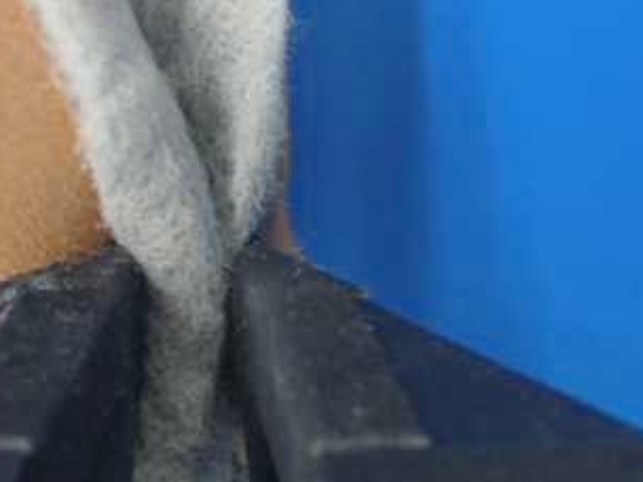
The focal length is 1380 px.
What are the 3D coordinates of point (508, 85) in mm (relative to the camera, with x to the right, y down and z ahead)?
(26, -22, 198)

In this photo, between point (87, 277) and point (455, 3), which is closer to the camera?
point (87, 277)

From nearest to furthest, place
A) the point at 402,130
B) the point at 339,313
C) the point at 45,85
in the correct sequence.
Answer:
the point at 339,313 < the point at 45,85 < the point at 402,130

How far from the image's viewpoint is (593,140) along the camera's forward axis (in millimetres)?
198

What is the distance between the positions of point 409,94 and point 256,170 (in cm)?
4.4

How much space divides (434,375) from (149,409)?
0.06 m

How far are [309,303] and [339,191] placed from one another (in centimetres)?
7.7

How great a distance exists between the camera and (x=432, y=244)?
0.636 ft

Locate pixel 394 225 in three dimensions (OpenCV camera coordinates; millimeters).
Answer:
(10, -2, 194)

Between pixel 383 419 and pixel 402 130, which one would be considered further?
pixel 402 130

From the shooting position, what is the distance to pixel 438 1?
0.20 metres

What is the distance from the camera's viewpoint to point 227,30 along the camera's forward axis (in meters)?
0.16

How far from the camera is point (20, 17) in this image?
0.15 meters

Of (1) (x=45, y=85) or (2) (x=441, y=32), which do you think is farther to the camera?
(2) (x=441, y=32)

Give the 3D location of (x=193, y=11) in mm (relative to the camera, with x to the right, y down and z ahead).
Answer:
(-15, -27, 163)

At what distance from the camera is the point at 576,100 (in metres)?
0.20

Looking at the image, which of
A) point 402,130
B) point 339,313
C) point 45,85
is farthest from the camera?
point 402,130

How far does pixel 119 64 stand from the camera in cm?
15.3

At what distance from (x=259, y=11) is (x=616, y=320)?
0.230ft

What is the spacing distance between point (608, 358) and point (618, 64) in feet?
0.14

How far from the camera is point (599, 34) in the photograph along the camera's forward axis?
20.0 centimetres

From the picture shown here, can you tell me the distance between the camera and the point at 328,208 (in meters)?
0.19
